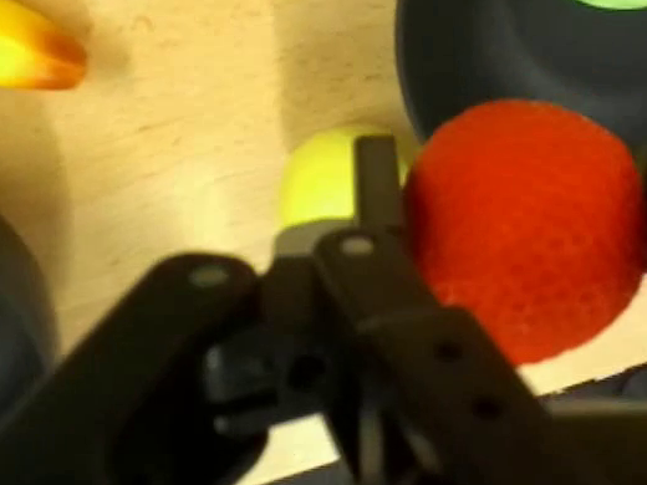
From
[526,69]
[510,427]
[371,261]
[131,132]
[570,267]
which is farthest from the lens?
[131,132]

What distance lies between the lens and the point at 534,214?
143mm

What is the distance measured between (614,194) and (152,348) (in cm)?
8.1

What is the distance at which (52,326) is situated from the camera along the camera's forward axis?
354 mm

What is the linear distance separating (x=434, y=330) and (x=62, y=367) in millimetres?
40

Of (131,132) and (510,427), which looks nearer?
(510,427)

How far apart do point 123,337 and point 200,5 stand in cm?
24.5

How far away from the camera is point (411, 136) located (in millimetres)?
351

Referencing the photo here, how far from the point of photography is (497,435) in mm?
82

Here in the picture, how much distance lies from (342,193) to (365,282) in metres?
0.195

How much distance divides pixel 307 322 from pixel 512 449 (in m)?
0.045

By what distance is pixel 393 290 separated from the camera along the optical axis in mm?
112

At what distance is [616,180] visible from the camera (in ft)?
0.485

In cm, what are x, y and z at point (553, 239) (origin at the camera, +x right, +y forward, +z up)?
(3.6, 14.2, 0.0)

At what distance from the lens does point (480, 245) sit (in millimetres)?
144

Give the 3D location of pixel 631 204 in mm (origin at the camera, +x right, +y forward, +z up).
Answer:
(51, 149, 6)

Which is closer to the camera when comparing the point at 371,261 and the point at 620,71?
the point at 371,261

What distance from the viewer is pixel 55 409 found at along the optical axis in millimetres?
96

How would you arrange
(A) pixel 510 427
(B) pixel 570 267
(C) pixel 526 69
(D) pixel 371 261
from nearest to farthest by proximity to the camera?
(A) pixel 510 427 < (D) pixel 371 261 < (B) pixel 570 267 < (C) pixel 526 69

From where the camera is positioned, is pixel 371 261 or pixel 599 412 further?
pixel 371 261

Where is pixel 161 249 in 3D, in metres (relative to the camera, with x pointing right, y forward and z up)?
(-0.067, 0.387, -0.002)

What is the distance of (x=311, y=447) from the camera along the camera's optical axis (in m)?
0.439

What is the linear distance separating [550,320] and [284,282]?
0.047m
